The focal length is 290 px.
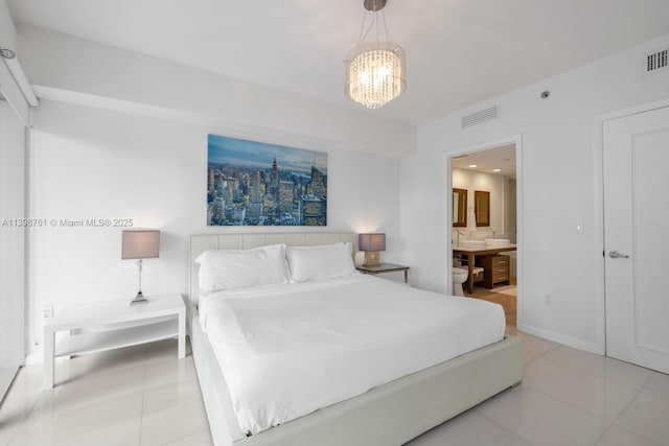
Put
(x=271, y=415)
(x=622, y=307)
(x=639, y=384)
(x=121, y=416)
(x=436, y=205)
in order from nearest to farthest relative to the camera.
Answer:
(x=271, y=415) < (x=121, y=416) < (x=639, y=384) < (x=622, y=307) < (x=436, y=205)

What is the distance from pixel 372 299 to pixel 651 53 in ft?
10.1

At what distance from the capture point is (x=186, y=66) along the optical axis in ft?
9.19

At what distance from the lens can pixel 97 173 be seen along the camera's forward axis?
2727 mm

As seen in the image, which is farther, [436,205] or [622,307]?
[436,205]

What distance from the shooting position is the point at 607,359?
8.55 feet

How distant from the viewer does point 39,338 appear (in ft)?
8.27

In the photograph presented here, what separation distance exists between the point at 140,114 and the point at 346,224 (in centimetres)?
270

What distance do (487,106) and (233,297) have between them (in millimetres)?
3579

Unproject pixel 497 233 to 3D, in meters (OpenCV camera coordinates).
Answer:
(3.73, 0.24, 6.74)

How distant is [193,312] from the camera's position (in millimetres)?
2689

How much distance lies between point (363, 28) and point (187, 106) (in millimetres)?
1751

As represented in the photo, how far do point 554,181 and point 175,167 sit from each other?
3.94 m

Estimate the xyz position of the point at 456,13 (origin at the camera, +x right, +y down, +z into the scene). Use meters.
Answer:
(0.86, -1.49, 2.08)

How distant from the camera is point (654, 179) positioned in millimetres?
2422

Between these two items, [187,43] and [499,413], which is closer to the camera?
[499,413]

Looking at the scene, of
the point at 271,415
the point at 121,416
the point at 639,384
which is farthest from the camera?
the point at 639,384

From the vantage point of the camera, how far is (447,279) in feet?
13.4

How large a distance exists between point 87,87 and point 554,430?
4.11 meters

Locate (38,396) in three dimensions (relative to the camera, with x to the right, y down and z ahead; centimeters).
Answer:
(-206, 121, 204)

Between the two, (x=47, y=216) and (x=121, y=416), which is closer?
(x=121, y=416)

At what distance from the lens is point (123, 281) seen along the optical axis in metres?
2.82

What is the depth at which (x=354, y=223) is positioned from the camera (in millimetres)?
4320
